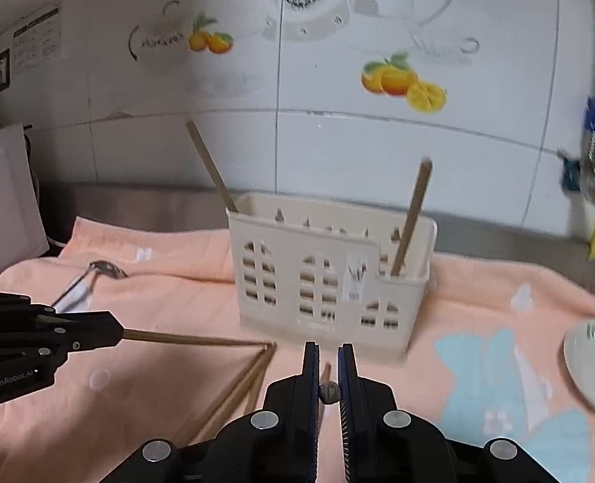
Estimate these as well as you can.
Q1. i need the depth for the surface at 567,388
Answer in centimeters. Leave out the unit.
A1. 28

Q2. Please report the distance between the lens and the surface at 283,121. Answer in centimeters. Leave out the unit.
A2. 41

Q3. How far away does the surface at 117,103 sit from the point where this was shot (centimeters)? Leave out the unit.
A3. 45

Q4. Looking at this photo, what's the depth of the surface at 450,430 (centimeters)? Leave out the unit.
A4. 26

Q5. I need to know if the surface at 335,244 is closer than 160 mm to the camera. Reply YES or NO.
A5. NO

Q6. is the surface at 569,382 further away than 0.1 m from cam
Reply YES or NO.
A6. YES

